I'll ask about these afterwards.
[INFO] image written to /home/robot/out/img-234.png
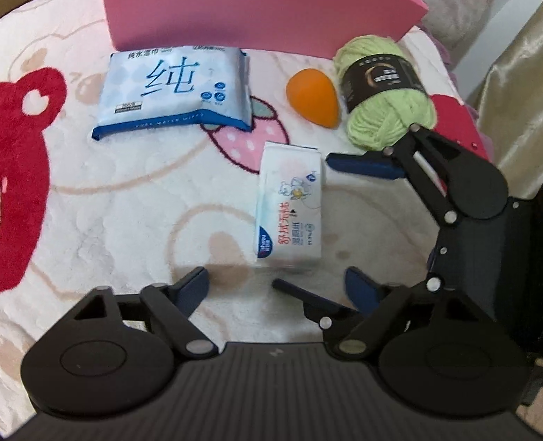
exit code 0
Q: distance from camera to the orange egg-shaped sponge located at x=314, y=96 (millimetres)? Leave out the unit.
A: 180
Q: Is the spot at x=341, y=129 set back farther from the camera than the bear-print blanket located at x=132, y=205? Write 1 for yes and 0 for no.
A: 1
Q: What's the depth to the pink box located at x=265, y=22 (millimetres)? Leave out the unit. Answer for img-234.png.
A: 175
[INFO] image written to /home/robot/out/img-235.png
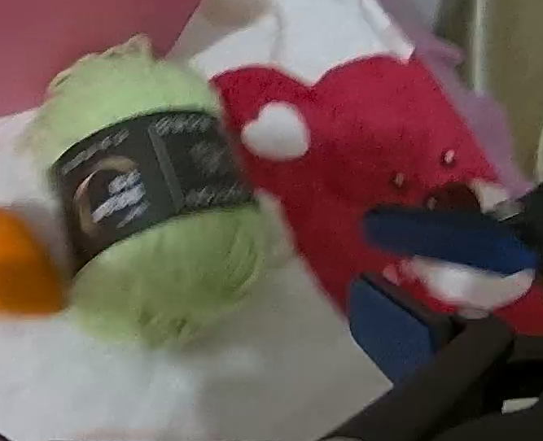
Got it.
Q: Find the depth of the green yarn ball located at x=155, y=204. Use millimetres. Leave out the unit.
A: 200
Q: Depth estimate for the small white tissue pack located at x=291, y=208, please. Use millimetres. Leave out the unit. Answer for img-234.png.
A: 164
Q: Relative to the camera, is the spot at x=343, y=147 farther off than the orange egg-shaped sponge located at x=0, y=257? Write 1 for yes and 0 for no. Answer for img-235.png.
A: 1
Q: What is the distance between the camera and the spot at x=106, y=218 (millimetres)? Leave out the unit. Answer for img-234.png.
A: 146
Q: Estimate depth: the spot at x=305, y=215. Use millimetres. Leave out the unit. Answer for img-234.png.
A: 165
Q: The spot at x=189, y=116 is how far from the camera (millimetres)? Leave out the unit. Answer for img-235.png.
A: 216
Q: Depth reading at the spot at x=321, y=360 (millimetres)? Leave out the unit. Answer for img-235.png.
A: 275
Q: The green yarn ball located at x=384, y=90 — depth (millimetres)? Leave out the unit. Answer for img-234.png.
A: 164
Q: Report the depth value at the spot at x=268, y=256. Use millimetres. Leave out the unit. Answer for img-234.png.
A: 153
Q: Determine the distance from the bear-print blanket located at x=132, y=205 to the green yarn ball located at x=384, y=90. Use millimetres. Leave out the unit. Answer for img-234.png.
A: 196
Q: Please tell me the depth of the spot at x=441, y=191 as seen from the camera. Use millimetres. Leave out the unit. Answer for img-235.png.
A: 346
